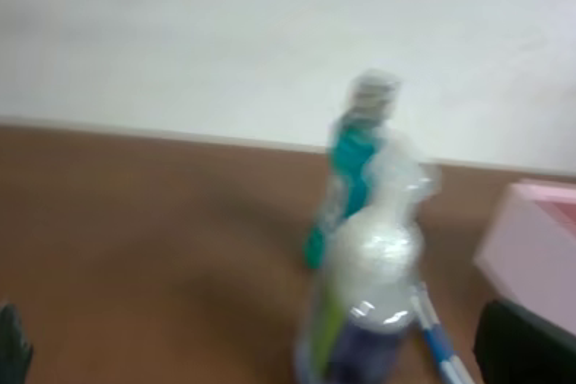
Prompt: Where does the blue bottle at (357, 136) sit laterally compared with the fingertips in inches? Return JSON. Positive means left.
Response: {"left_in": -3.1}

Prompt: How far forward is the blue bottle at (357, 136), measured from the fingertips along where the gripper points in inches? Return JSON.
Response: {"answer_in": 10.7}

